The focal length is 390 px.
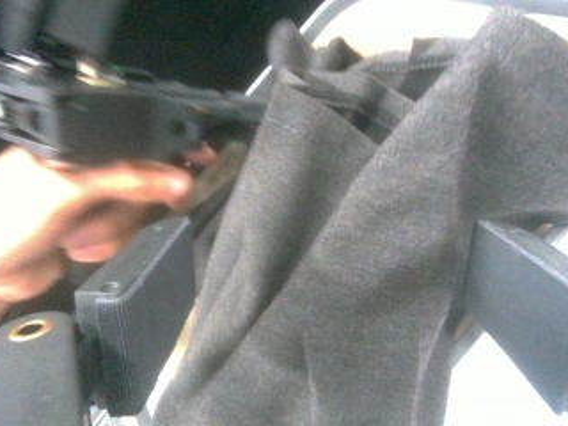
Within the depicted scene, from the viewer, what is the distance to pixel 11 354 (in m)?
0.060

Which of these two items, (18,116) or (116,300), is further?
(18,116)

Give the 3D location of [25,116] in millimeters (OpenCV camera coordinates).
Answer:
(-98, -37, 148)

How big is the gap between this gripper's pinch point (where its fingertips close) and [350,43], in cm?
19.3

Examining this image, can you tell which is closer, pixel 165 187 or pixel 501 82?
pixel 501 82

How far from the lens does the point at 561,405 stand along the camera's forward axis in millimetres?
73

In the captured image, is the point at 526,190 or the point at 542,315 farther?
the point at 526,190

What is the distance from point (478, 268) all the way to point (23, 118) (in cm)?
16.7

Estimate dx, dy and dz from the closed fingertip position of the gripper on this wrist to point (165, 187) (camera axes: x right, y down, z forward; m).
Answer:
(-0.068, -0.019, 0.074)

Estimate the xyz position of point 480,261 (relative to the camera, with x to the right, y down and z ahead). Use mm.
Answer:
(52, 13, 101)

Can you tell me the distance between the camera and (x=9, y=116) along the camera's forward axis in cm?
15.0

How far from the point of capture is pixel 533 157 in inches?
4.21

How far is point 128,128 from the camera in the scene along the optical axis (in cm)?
16.3

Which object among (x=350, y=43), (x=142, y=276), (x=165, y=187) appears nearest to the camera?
(x=142, y=276)

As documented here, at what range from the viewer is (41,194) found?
0.175 meters

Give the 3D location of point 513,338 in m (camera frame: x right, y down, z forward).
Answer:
(0.052, 0.028, 0.086)

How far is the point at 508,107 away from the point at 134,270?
97mm

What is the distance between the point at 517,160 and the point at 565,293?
51 mm

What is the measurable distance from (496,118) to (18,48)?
175 millimetres

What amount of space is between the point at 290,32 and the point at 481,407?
233 mm

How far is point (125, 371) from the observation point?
6.9 cm

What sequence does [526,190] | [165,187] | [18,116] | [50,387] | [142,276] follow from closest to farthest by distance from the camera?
[50,387], [142,276], [526,190], [18,116], [165,187]

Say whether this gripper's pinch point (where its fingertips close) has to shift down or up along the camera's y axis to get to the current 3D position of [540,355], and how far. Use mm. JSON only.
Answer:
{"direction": "down", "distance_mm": 23}

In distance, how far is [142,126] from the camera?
16.6 centimetres

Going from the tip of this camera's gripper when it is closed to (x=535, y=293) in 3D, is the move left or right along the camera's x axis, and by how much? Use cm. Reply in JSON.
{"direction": "right", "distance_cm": 4.0}

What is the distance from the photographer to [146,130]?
167 mm

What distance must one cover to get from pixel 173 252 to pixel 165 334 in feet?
0.060
